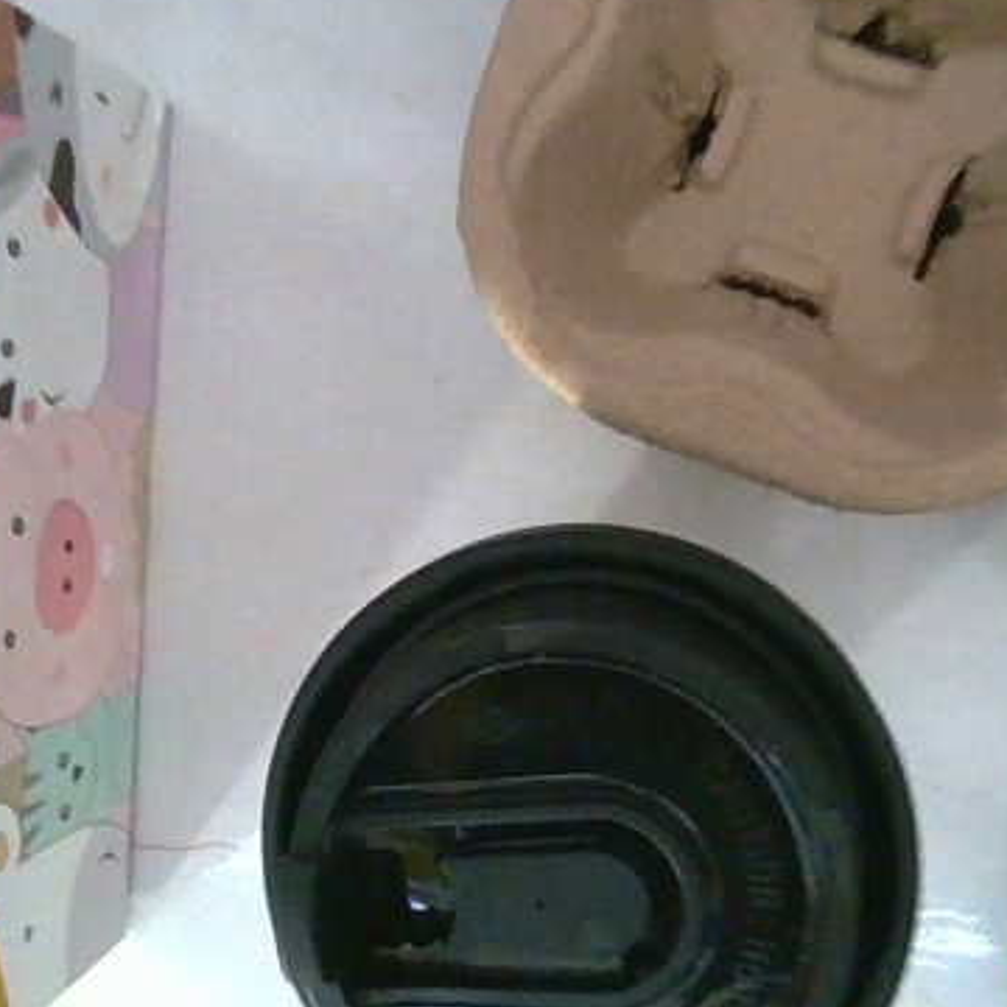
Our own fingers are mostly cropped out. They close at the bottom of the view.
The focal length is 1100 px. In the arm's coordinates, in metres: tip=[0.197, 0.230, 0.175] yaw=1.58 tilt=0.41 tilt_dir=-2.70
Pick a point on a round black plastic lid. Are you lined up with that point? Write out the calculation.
Round black plastic lid: at (591, 837)
Going straight down, the gripper lands at: (568, 827)
Error right in the picture: about 0.003 m
Error up in the picture: about -0.001 m
Picture right, in the arm's axes = (cos(yaw), sin(yaw)) = (cos(1.58), sin(1.58)) = (-0.009, 1.000)
Picture up, in the arm's axes = (-sin(yaw), cos(yaw)) = (-1.000, -0.009)
Move = error right * picture right + error up * picture up = 0.003 * (-0.009, 1.000) + (-0.001) * (-1.000, -0.009) = (0.001, 0.003) m
New position = tip + move = (0.197, 0.230) + (0.001, 0.003) = (0.198, 0.233) m
Length of the move = sqrt(0.001^2 + 0.003^2) = 0.003 m
Lined up (within 0.02 m)? 0.003 < 0.02, so yes
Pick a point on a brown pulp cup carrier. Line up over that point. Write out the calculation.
Brown pulp cup carrier: at (871, 208)
Going straight down, the gripper lands at: (568, 827)
Error right in the picture: about 0.044 m
Error up in the picture: about 0.091 m
Picture right, in the arm's axes = (cos(yaw), sin(yaw)) = (cos(1.58), sin(1.58)) = (-0.009, 1.000)
Picture up, in the arm's axes = (-sin(yaw), cos(yaw)) = (-1.000, -0.009)
Move = error right * picture right + error up * picture up = 0.044 * (-0.009, 1.000) + 0.091 * (-1.000, -0.009) = (-0.091, 0.043) m
New position = tip + move = (0.197, 0.230) + (-0.091, 0.043) = (0.106, 0.273) m
Length of the move = sqrt((-0.091)^2 + 0.043^2) = 0.101 m
Already lined up (within 0.02 m)? 0.101 >= 0.02, so no
